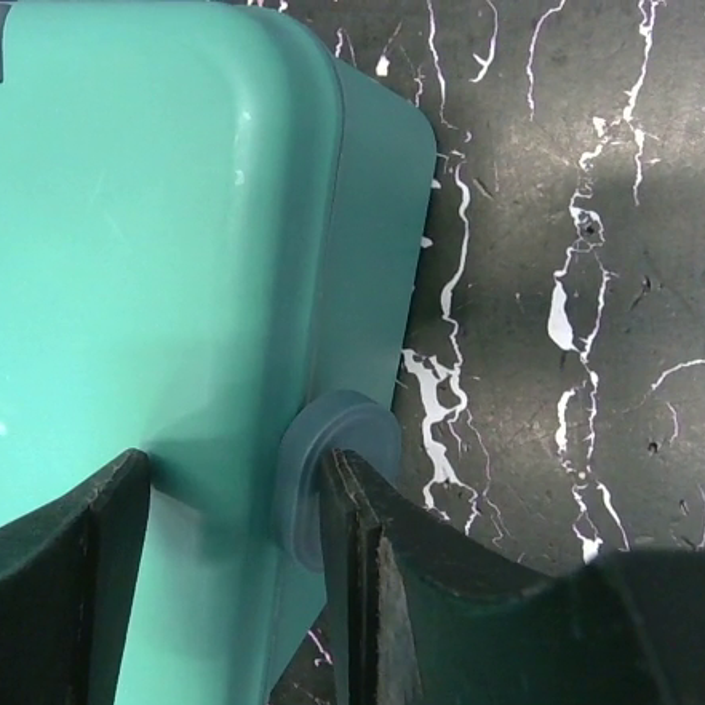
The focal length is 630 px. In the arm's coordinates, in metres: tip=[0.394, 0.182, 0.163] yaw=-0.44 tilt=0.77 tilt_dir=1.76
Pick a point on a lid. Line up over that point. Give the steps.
Lid: at (77, 240)
Where the gripper would land: (234, 460)
Error right in the image ≈ -0.034 m
Error up in the image ≈ 0.050 m
Image right, in the arm's axes = (cos(yaw), sin(yaw)) = (cos(-0.44), sin(-0.44)) = (0.905, -0.426)
Image up, in the arm's axes = (-sin(yaw), cos(yaw)) = (0.426, 0.905)
Move = error right × image right + error up × image up = -0.034 × (0.905, -0.426) + 0.050 × (0.426, 0.905) = (-0.009, 0.060) m
Goal = tip + move = (0.394, 0.182) + (-0.009, 0.060) = (0.385, 0.242) m
Distance to move = √((-0.009)² + 0.060²) = 0.061 m
Lined up already (within 0.02 m)? 0.061 ≥ 0.02, so no
